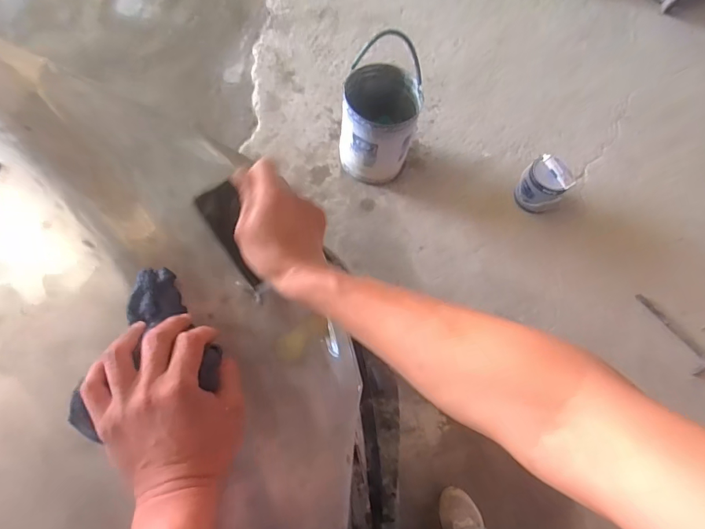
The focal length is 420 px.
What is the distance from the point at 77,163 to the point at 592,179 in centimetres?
196.2

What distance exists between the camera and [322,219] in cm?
44.7

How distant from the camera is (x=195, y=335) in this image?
361 millimetres

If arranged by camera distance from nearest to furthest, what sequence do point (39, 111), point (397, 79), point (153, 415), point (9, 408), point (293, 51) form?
point (153, 415) < point (9, 408) < point (39, 111) < point (397, 79) < point (293, 51)

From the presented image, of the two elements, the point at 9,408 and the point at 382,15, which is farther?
the point at 382,15

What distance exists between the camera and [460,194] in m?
1.772

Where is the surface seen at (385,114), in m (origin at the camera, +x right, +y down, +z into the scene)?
(0.126, -0.567, 1.600)

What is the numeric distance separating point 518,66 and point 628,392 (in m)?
2.271

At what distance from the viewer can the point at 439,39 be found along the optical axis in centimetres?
211.0

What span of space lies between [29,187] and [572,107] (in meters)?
2.269

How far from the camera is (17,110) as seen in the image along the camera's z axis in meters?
0.480

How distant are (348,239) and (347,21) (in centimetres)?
130.1

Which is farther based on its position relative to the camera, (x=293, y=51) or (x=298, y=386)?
(x=293, y=51)

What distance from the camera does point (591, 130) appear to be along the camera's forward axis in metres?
2.015

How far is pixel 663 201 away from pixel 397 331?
6.416 ft

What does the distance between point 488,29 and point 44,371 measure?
2456mm

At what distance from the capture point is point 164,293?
411mm

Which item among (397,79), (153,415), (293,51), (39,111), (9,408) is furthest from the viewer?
(293,51)

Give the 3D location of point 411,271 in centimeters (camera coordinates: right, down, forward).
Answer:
(21.3, 2.6, 151.9)

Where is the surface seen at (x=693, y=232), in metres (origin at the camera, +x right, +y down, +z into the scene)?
(1.383, -0.128, 1.716)

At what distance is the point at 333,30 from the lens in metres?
2.147

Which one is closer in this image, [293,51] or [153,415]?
[153,415]

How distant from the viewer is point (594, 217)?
176.7 centimetres
